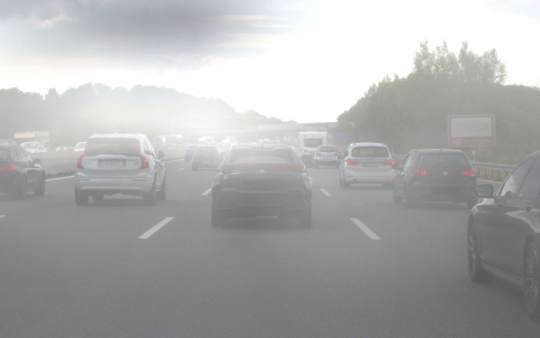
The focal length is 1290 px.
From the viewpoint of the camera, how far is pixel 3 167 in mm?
32046

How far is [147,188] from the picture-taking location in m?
29.5

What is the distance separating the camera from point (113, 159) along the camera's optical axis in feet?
96.6

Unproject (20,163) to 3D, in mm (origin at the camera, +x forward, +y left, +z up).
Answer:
(32035, 6191, 141)

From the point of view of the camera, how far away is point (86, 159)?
96.9ft

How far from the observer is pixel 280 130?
21.6m

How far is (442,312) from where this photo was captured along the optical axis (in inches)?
478

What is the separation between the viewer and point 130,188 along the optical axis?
29.4 m

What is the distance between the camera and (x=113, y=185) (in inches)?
1160

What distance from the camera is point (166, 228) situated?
78.7 feet

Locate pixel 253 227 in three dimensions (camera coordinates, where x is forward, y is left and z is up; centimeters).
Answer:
(2154, 27, -97)
